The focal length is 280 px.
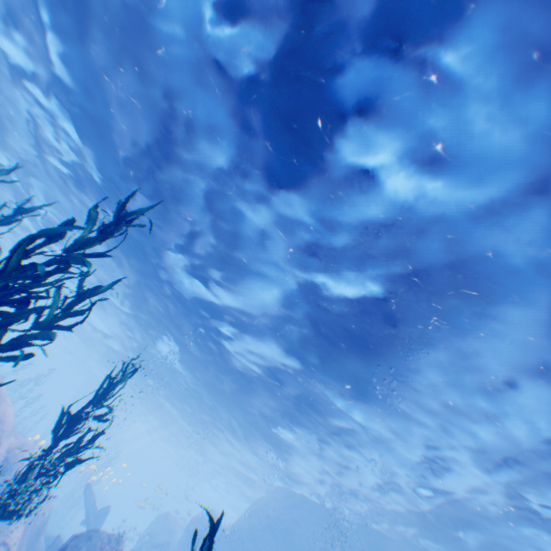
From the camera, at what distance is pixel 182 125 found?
8625 millimetres

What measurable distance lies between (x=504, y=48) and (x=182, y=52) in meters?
7.20

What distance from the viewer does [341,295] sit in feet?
29.7

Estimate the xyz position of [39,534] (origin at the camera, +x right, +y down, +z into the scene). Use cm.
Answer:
(-1210, 1325, 1411)

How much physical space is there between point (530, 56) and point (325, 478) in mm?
22035

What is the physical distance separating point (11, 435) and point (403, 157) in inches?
784

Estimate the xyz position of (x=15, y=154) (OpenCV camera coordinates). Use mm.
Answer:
(-15149, -7059, 16078)

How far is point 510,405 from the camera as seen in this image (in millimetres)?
7980

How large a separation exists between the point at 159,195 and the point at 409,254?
9.48m

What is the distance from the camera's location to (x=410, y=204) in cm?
645

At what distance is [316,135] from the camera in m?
6.70

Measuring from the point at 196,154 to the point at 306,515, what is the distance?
26.3 metres

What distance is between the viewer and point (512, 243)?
581cm

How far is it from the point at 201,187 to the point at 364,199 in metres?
5.67

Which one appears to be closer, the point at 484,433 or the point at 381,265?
the point at 381,265

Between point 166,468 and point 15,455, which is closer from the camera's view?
point 15,455

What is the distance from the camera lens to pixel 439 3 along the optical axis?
4.54m

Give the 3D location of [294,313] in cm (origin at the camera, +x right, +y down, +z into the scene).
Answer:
(76, 150, 1078)

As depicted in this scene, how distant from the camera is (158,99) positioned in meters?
8.57

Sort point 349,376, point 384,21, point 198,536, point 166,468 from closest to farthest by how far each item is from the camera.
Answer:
point 384,21 → point 349,376 → point 198,536 → point 166,468

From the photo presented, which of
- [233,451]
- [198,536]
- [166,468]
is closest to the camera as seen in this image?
[198,536]

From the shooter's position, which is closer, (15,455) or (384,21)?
(384,21)

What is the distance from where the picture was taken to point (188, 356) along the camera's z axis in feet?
63.4
